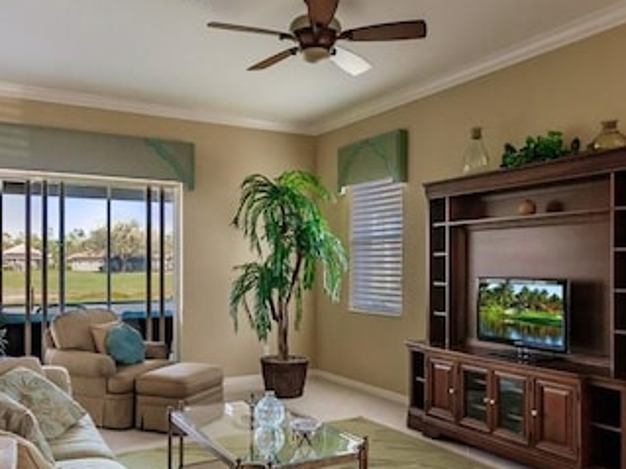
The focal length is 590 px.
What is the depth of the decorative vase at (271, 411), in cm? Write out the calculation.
Endpoints: (269, 390), (269, 427)
Physical size: about 19.2 cm
Apparent size = 427 - 390 = 37 px
Depth = focal length * physical size / apparent size = 590 * 19.2 / 37 = 306.2 cm
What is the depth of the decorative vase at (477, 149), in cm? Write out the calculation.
Endpoints: (475, 126), (475, 172)
Physical size: about 36.1 cm
Apparent size = 172 - 126 = 46 px
Depth = focal length * physical size / apparent size = 590 * 36.1 / 46 = 463.0 cm
